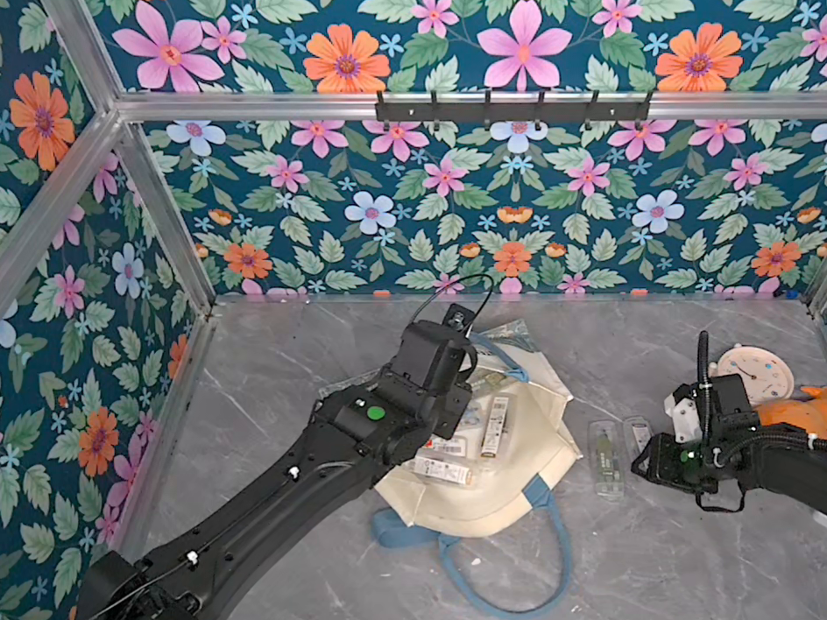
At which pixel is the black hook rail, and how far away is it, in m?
(435, 113), 0.940 m
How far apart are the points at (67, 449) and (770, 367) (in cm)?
109.6
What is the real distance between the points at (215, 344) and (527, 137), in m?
0.68
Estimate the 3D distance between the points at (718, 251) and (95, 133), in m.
1.03
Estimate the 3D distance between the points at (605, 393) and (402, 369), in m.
0.57
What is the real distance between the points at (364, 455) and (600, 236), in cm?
75.7
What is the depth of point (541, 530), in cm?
93.9
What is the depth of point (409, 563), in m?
0.91
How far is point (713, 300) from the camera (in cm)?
125.9
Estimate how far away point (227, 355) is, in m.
1.16
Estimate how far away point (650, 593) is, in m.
0.89
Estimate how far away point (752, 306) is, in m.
1.23
